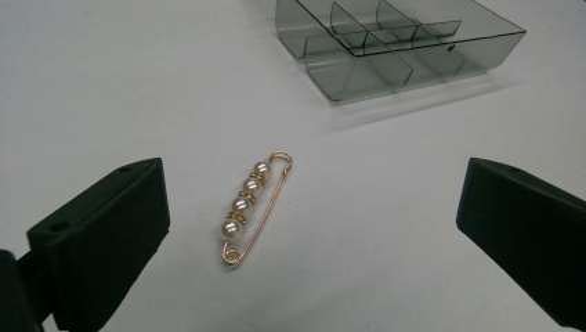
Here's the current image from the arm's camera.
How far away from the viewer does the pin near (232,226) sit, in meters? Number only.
0.145
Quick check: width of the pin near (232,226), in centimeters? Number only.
2.0
